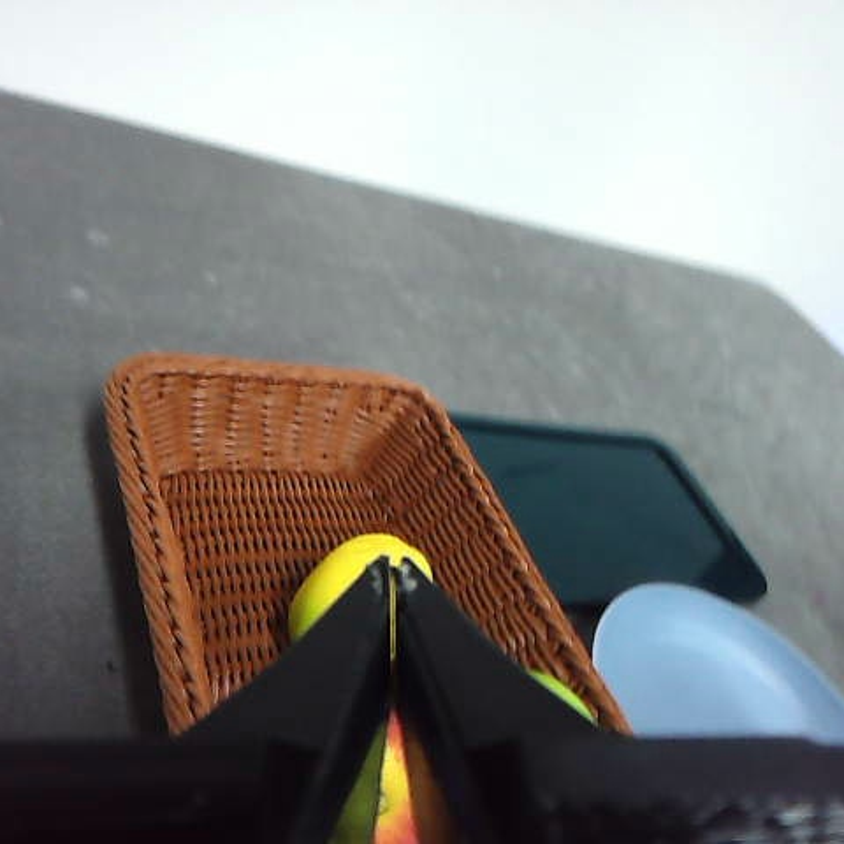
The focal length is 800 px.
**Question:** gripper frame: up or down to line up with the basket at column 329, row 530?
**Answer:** Down

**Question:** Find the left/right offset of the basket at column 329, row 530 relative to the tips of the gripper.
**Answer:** 3.5 centimeters to the left

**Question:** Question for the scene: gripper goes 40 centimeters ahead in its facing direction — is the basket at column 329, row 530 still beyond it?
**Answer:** No

